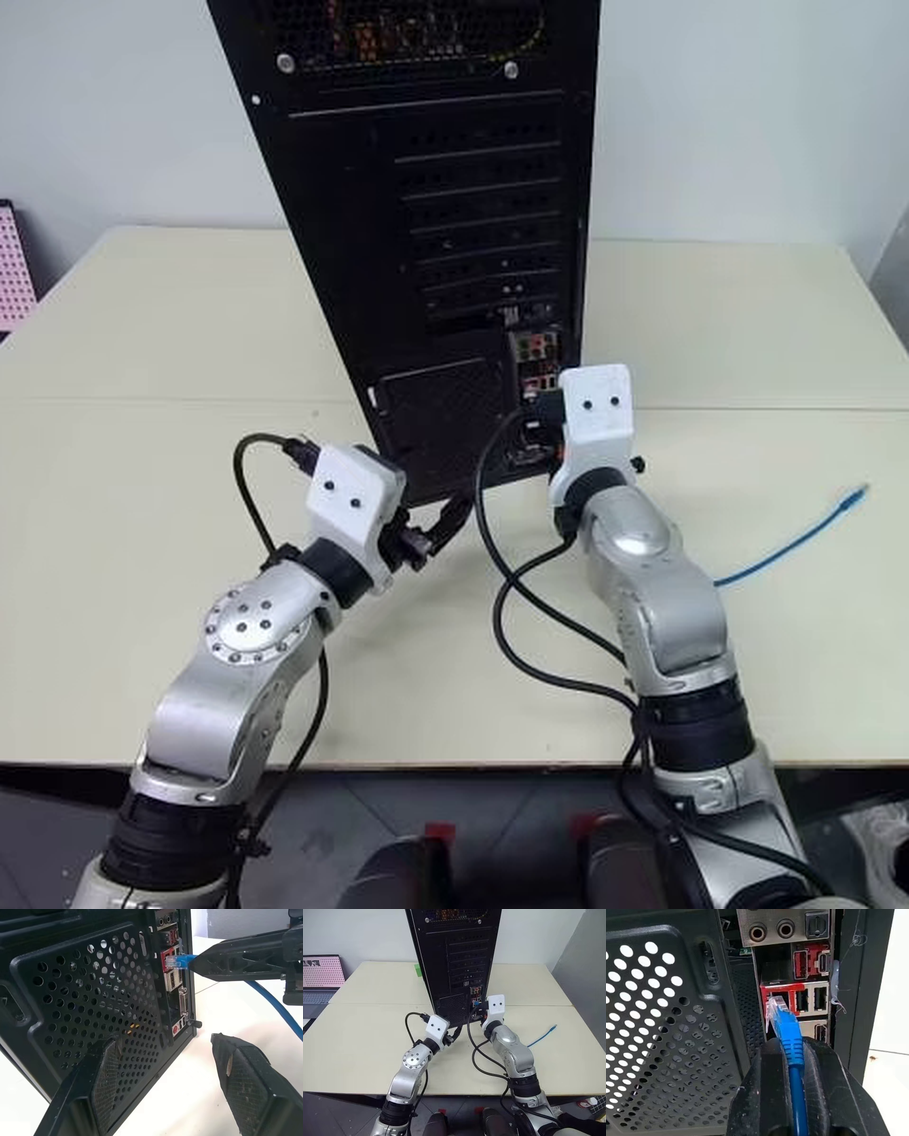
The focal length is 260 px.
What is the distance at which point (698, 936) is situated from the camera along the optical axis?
0.104 m

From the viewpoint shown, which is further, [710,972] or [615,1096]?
[615,1096]

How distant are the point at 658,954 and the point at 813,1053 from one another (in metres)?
0.074

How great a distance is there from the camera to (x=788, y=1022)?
104 mm

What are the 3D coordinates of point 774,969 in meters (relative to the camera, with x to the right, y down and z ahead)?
(0.008, -0.025, 0.126)

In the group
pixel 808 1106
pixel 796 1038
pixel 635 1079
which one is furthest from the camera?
pixel 635 1079

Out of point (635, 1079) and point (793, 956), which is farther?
point (635, 1079)

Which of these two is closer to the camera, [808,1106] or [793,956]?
[808,1106]

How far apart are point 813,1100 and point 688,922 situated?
0.257 ft

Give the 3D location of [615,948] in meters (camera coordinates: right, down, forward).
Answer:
(-0.057, -0.030, 0.106)

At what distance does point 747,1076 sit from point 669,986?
6.4cm

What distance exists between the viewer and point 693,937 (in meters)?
0.104

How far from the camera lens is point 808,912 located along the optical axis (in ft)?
0.333

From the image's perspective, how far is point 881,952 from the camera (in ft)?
0.357

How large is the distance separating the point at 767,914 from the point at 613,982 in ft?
0.237

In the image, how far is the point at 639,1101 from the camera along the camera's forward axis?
0.548ft

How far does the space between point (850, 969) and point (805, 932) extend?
26 mm

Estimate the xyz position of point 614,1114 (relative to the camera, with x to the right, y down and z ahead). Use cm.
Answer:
(-9.5, 6.1, 17.5)

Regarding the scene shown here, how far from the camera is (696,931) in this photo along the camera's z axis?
103 mm

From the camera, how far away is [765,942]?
0.109 metres

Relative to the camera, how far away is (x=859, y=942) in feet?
0.350

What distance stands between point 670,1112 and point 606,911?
0.415ft

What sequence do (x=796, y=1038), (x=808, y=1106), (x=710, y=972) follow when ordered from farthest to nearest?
(x=710, y=972) > (x=796, y=1038) > (x=808, y=1106)
